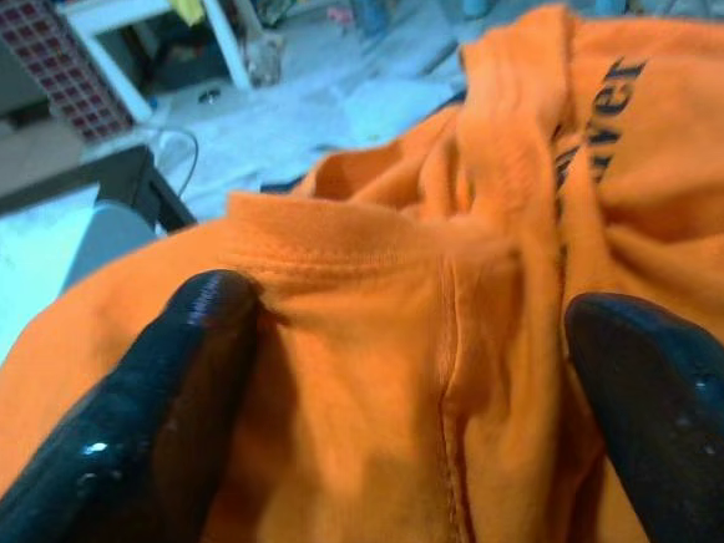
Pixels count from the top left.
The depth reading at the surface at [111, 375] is 67mm.
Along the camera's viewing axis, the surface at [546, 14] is 205mm out.
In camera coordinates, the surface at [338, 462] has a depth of 86mm.
